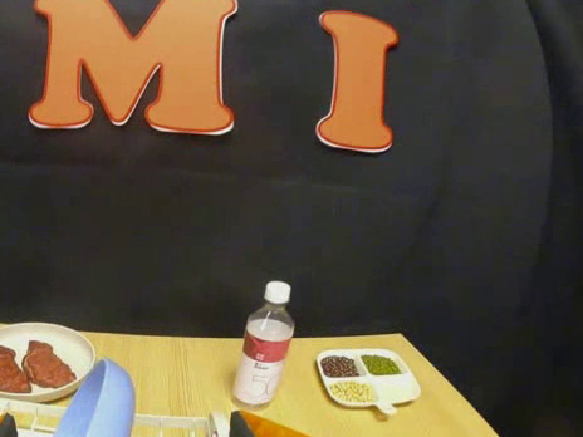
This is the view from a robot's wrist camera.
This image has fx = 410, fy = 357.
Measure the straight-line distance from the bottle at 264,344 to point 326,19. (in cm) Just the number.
63.4
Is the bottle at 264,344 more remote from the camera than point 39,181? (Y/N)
N.
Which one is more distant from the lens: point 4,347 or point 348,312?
point 348,312
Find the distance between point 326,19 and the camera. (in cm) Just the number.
68.6
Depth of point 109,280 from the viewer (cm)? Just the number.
68.3
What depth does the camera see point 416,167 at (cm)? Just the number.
79.3
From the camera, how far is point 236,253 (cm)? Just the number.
73.3
